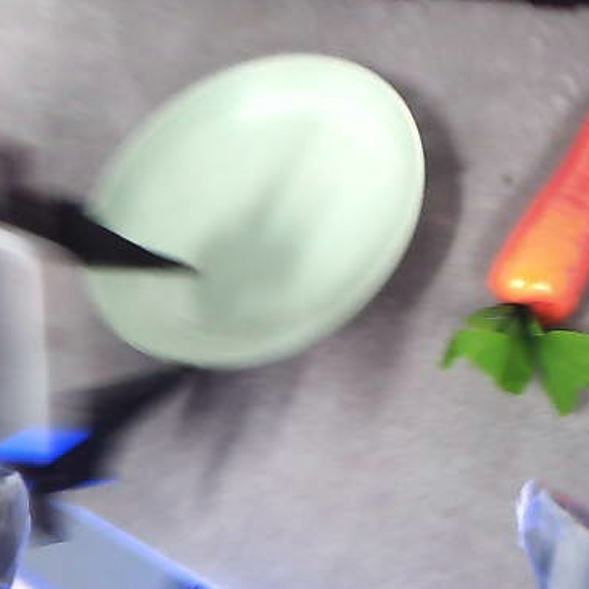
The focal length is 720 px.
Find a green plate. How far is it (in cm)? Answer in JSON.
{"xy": [275, 177], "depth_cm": 42.6}
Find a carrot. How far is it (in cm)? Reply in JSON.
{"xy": [545, 262], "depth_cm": 31.6}
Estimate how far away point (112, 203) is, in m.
0.452
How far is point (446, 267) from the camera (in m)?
0.370
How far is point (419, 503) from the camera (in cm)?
34.4
